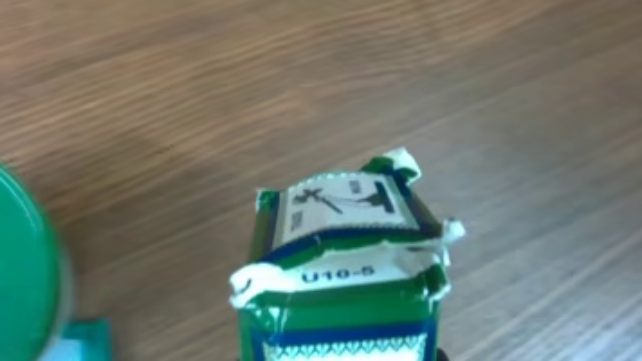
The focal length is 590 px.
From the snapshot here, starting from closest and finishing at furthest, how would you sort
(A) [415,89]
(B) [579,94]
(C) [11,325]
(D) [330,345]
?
(D) [330,345] < (C) [11,325] < (A) [415,89] < (B) [579,94]

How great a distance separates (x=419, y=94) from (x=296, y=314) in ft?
0.697

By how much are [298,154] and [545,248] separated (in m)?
0.125

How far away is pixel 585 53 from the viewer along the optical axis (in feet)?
0.978

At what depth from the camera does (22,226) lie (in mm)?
133

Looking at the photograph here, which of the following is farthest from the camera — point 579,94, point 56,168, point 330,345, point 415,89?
point 579,94

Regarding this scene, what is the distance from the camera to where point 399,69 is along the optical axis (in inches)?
10.39

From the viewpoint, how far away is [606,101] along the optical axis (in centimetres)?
29.7

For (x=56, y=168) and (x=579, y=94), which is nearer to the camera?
(x=56, y=168)

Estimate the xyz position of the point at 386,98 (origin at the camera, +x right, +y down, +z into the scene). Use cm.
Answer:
(2.9, -3.6, 25.9)

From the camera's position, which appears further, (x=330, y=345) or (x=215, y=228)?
(x=215, y=228)

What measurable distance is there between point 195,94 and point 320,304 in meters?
0.184

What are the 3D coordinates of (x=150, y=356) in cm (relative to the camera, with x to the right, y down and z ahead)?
(-6.1, 6.3, 21.3)

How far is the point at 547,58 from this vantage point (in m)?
0.290

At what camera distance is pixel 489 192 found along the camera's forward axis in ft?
0.875

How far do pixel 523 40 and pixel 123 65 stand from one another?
188 millimetres

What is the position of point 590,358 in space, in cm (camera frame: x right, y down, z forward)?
(12.6, 8.3, 26.7)

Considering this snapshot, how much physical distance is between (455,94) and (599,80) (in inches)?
3.45

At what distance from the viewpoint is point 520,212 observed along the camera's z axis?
0.269m

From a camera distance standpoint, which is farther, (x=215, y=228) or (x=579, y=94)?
(x=579, y=94)

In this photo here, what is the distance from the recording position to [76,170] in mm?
218

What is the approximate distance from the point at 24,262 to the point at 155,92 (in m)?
0.113

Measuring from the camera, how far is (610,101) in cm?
29.7
